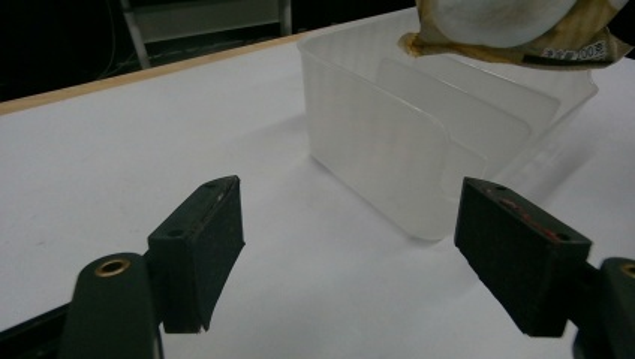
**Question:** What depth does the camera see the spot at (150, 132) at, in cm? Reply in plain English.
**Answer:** Depth: 28.5 centimetres.

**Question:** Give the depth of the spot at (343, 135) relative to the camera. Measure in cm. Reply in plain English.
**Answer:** Depth: 21.4 centimetres.

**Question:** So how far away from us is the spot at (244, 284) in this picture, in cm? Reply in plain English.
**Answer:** Depth: 18.6 centimetres.

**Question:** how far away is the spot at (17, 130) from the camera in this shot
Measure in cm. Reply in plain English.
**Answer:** Approximately 27.8 centimetres.

